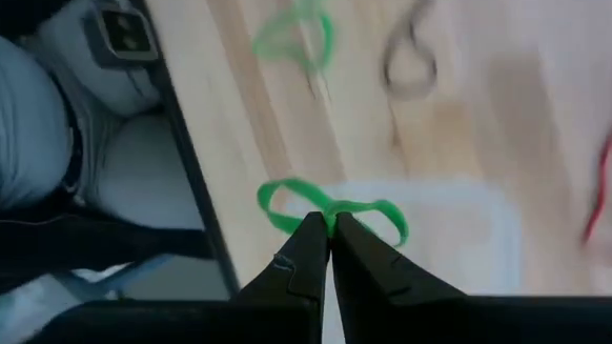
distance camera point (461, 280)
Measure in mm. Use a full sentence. The distance from the camera to point (461, 280) is 240 millimeters.
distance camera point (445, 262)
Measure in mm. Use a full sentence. The distance from the camera to point (445, 262) is 242 millimeters.
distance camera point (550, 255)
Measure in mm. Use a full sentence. The distance from the camera to point (550, 255) is 212 millimeters.
